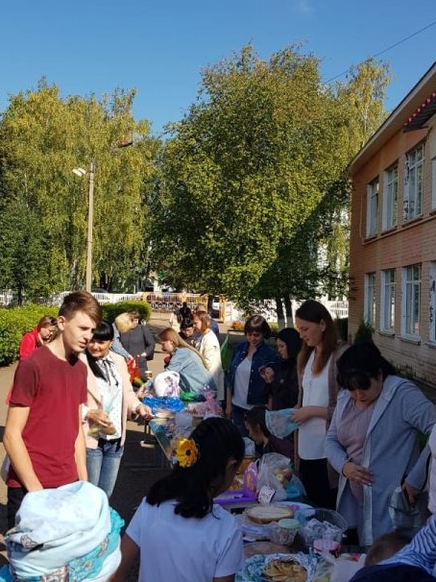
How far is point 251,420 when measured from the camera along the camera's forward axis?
20.8 ft

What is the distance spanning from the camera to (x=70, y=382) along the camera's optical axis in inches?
152

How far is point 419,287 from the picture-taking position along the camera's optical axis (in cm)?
1711

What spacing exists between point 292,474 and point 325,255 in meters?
22.2

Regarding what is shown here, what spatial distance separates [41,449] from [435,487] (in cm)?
203

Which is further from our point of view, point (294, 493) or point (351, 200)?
point (351, 200)

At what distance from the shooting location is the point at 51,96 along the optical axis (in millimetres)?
37421

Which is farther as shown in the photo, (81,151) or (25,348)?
(81,151)

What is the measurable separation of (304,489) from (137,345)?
20.7 feet

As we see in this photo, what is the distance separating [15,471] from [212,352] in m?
4.46

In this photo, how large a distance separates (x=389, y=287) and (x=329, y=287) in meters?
3.91

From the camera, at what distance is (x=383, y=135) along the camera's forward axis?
19546 millimetres

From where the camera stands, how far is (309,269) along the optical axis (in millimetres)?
23434

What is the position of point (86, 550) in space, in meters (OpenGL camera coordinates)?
(-0.35, -0.69, -1.83)

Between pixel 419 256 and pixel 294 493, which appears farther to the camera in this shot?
pixel 419 256

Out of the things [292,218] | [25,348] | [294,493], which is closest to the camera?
[294,493]

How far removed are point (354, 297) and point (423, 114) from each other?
14.9 metres

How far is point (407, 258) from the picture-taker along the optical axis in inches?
710

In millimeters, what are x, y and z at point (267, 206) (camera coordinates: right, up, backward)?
(1622, 2771, -22522)

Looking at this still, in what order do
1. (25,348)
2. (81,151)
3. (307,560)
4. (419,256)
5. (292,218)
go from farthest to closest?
(81,151) > (292,218) > (419,256) > (25,348) > (307,560)

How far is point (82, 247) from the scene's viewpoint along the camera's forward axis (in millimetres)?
35188

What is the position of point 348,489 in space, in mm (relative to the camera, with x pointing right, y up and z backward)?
(752, -1147, -4053)

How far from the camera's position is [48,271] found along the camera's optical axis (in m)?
29.3
